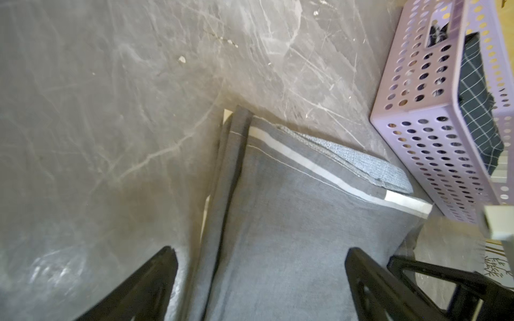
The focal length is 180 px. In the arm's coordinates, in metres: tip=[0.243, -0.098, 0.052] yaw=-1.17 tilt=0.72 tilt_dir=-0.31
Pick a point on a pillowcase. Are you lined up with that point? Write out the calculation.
Pillowcase: at (278, 236)
Where the gripper would land if lowered straight down: (233, 234)
Gap right in the picture ≈ 0.038 m
Gap up in the picture ≈ -0.008 m
Picture right, in the arm's axes = (cos(yaw), sin(yaw)) = (cos(-1.17), sin(-1.17)) = (0.390, -0.921)
Picture up, in the arm's axes = (-sin(yaw), cos(yaw)) = (0.921, 0.390)
Move = gap right × picture right + gap up × picture up = 0.038 × (0.390, -0.921) + (-0.008) × (0.921, 0.390) = (0.007, -0.038) m
Goal = tip + move = (0.243, -0.098) + (0.007, -0.038) = (0.250, -0.136) m
Distance to move = √(0.007² + (-0.038)²) = 0.039 m
Lined up (within 0.02 m)? 0.039 ≥ 0.02, so no
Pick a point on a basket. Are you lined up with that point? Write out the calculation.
Basket: at (422, 133)
Where the gripper would land if lowered straight down: (233, 234)
Gap right in the picture ≈ 0.216 m
Gap up in the picture ≈ 0.078 m
Picture right, in the arm's axes = (cos(yaw), sin(yaw)) = (cos(-1.17), sin(-1.17)) = (0.390, -0.921)
Picture up, in the arm's axes = (-sin(yaw), cos(yaw)) = (0.921, 0.390)
Move = gap right × picture right + gap up × picture up = 0.216 × (0.390, -0.921) + 0.078 × (0.921, 0.390) = (0.156, -0.169) m
Goal = tip + move = (0.243, -0.098) + (0.156, -0.169) = (0.399, -0.267) m
Distance to move = √(0.156² + (-0.169)²) = 0.230 m
Lined up (within 0.02 m)? 0.230 ≥ 0.02, so no
